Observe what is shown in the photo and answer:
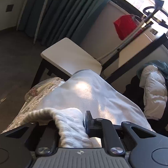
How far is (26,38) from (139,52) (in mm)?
1382

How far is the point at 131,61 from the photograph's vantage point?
59.6cm

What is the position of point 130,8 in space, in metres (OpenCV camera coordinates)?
(0.501, -0.801, 1.085)

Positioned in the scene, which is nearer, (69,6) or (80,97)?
(80,97)

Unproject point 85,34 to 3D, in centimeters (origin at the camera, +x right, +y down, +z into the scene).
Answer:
(1.8, -56.1, 132.8)

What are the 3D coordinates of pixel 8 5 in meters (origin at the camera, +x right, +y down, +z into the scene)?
(-0.833, -0.876, 0.974)

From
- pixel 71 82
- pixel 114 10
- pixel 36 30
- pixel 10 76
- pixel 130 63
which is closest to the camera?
pixel 71 82

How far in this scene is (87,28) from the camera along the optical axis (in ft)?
4.183

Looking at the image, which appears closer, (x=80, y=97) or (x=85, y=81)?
(x=80, y=97)

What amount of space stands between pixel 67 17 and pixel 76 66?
0.778 m

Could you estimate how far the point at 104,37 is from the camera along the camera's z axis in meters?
1.304

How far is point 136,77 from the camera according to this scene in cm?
120.8

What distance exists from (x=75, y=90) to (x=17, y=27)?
1577mm

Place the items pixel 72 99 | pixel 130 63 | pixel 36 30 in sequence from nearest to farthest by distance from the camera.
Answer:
pixel 72 99 < pixel 130 63 < pixel 36 30

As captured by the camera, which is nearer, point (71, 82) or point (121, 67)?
point (71, 82)

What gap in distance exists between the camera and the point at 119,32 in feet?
3.341

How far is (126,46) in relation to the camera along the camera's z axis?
0.893 metres

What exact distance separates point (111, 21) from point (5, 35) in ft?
4.149

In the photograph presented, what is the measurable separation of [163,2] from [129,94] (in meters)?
0.939

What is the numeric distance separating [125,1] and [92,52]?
0.721 m

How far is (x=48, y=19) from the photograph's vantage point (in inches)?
50.83

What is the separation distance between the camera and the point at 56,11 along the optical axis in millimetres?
1240

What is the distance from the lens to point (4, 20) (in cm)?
109.5
